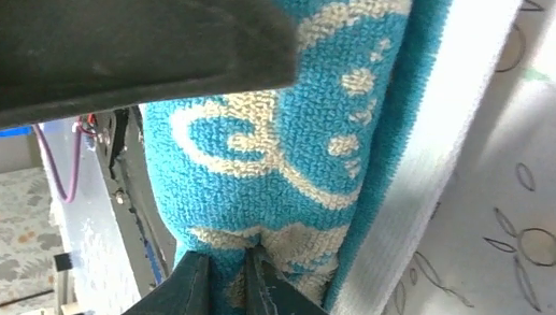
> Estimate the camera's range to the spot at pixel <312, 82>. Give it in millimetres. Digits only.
108
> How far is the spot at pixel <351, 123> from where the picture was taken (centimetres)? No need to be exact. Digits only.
11
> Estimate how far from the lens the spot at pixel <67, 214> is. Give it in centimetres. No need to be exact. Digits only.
68
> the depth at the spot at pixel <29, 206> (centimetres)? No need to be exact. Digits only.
198
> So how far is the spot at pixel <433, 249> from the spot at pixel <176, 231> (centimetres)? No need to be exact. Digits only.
7
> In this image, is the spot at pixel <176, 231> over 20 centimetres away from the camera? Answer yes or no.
no
